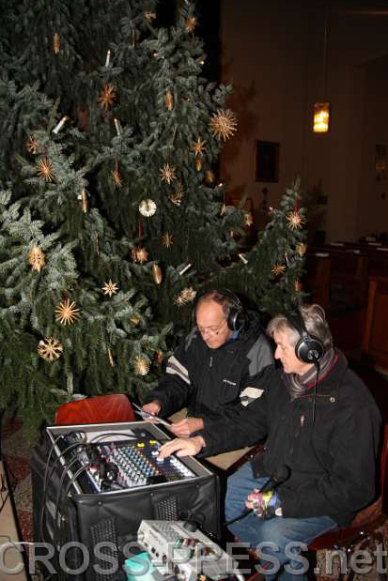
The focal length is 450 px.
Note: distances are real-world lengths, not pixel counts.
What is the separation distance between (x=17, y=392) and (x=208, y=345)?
1143mm

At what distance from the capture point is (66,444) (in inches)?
63.7

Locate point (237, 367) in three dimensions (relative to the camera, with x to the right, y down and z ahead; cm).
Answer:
(23, 41, 242)

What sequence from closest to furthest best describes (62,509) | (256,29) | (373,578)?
(62,509)
(373,578)
(256,29)

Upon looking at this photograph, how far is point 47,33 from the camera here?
3.05 m

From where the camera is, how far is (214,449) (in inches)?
76.2

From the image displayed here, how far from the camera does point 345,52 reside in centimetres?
1152

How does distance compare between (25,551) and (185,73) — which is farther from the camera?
(185,73)

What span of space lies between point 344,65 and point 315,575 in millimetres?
12207

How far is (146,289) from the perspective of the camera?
11.0ft

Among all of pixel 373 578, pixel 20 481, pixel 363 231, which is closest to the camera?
pixel 373 578

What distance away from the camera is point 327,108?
895 centimetres

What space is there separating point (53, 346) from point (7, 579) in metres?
1.07

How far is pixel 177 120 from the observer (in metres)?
3.16

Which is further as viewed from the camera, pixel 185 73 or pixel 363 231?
pixel 363 231

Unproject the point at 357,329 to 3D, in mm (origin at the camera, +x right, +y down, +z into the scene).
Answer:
(2362, 570, 6537)

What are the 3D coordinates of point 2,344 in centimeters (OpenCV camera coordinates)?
(-102, 29, 241)

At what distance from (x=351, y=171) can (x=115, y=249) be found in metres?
10.9

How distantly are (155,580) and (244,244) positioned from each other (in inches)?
327

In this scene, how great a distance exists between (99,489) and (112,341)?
1.20 meters

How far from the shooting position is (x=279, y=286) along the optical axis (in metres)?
3.77

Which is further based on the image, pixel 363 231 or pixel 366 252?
pixel 363 231

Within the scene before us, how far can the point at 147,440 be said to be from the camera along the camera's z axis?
1.71 meters
